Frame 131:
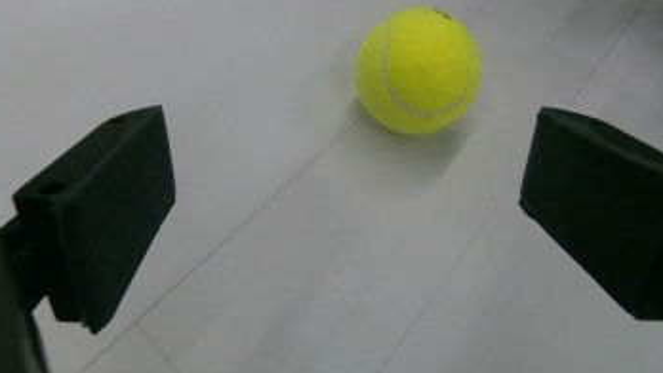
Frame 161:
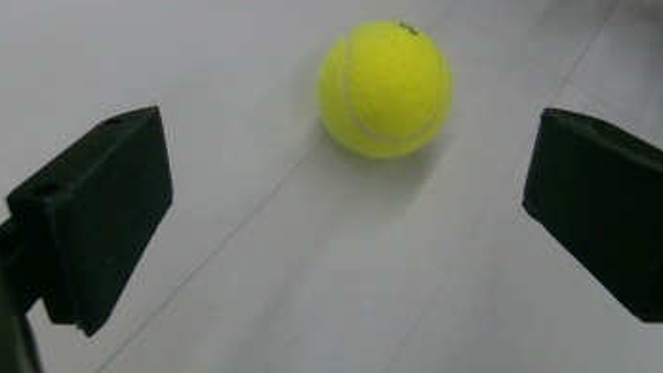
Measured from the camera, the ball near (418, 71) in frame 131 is 20 centimetres away.
